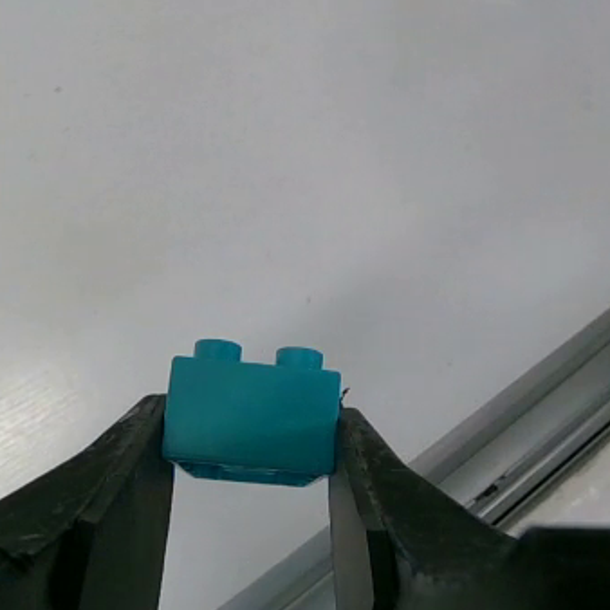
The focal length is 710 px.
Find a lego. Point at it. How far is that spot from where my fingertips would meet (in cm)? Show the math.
Where the fingertips would meet: pixel (250, 418), depth ≈ 14.9 cm
Lego: pixel (240, 421), depth ≈ 13.0 cm
Forward = object depth - fingertip depth = 13.0 - 14.9 = -1.9 cm
Right of the fingertips ≈ -0.1 cm
Down from the fingertips ≈ -0.1 cm
Straight-line distance = √(forward² + right² + down²) = √((-1.9)² + (-0.1)² + (-0.1)²) = 1.9 cm
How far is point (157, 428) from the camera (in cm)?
12.9
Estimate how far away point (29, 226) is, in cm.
36.7
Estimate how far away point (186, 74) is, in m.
0.400
